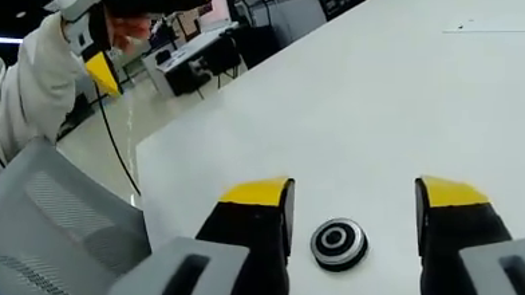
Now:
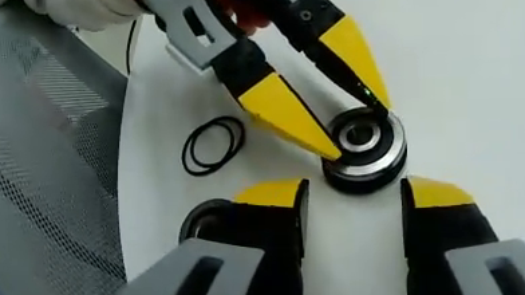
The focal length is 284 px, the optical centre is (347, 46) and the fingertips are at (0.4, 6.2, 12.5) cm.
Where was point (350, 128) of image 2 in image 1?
[327, 233]
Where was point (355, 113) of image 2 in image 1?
[329, 224]
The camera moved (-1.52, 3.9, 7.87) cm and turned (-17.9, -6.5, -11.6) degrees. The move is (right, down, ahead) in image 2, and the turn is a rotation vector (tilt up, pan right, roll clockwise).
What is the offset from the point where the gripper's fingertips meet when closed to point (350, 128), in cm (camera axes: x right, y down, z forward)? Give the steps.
In image 1: (327, 233)
Lens distortion: too large to triangulate
Depth ≈ 13.2 cm
Right of the camera = (x − centre x) × depth / focal length = (350 − 347) × 13.2 / 284 = 0.1 cm
Down from the camera = (y − centre y) × depth / focal length = (128 − 46) × 13.2 / 284 = 3.8 cm
From the fingertips = (right, down, depth) − fingertips = (0.1, 3.8, 13.2) − (0.4, 6.2, 12.5) = (-0.3, -2.4, 0.7) cm
Between the fingers? no
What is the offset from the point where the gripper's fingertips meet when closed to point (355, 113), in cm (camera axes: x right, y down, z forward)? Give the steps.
In image 1: (329, 224)
Lens distortion: too large to triangulate
Depth ≈ 13.8 cm
Right of the camera = (x − centre x) × depth / focal length = (355 − 347) × 13.8 / 284 = 0.4 cm
Down from the camera = (y − centre y) × depth / focal length = (113 − 46) × 13.8 / 284 = 3.3 cm
From the fingertips = (right, down, depth) − fingertips = (0.4, 3.3, 13.8) − (0.4, 6.2, 12.5) = (0.0, -2.9, 1.3) cm
Between the fingers? no
